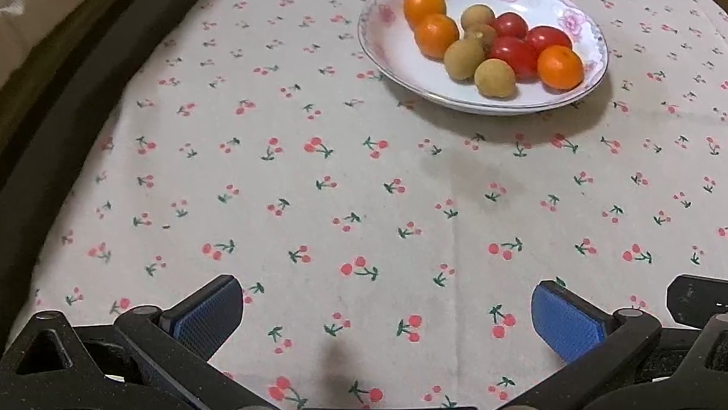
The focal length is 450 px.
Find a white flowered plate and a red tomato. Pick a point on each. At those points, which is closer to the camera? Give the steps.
White flowered plate: at (386, 38), depth ≈ 32.8 cm
Red tomato: at (513, 52), depth ≈ 29.7 cm
Depths: 29.7 < 32.8
Answer: red tomato
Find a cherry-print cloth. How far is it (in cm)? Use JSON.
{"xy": [390, 231], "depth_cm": 24.8}
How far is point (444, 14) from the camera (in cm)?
33.6
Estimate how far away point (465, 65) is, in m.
0.298
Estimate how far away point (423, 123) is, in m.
0.295
